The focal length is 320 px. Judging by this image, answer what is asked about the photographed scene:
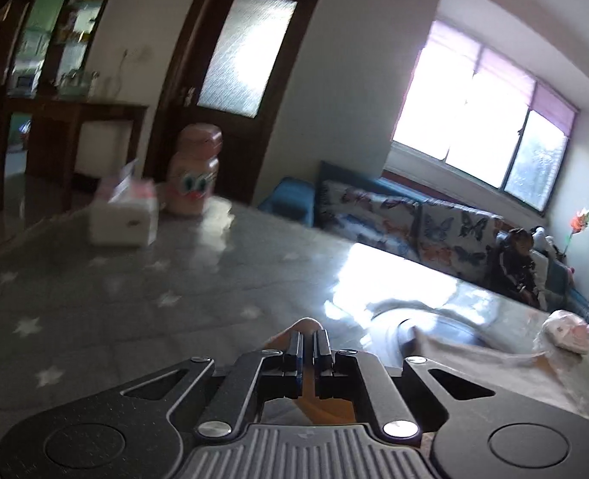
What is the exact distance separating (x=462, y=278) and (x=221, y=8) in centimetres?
261.8

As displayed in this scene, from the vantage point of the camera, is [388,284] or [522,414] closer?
[522,414]

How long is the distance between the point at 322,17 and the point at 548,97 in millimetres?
2481

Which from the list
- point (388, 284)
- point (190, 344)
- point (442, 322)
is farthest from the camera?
point (388, 284)

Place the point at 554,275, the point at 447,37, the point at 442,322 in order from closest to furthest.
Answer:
the point at 442,322
the point at 554,275
the point at 447,37

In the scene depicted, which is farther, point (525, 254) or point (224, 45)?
point (224, 45)

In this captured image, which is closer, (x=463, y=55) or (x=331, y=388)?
(x=331, y=388)

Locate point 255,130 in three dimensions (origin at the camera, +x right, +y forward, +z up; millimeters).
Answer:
(-275, 2140, 770)

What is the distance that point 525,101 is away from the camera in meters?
2.358

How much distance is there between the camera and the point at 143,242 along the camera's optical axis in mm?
377

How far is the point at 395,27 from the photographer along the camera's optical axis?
1.739 m

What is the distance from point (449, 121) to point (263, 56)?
5.663 ft

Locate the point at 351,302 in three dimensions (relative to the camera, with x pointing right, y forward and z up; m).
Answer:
(0.077, 0.421, -0.085)

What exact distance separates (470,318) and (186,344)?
47.2 centimetres

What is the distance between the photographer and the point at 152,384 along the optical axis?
75mm

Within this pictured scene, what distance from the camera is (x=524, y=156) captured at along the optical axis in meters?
2.555

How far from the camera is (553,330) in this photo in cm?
50.6

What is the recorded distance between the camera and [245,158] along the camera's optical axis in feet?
7.150

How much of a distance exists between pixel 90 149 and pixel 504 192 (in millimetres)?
3647

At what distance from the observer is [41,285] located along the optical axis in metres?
0.245

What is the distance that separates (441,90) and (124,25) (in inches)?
106.91

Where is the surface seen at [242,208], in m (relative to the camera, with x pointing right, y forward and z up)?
(-0.108, 0.662, 0.066)

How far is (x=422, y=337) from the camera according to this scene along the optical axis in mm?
368
